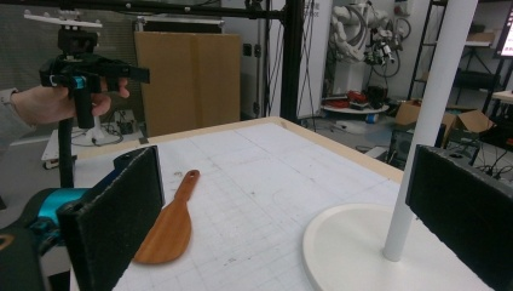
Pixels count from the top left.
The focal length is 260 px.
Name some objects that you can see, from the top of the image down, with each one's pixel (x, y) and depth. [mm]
1. brown cardboard panel: [195, 79], 2069 mm
2. brown cardboard panel: [408, 112], 2588 mm
3. open cardboard box: [462, 118], 2213 mm
4. brown cardboard panel: [448, 119], 2094 mm
5. brown cardboard panel: [477, 121], 2279 mm
6. wooden spatula: [169, 235], 336 mm

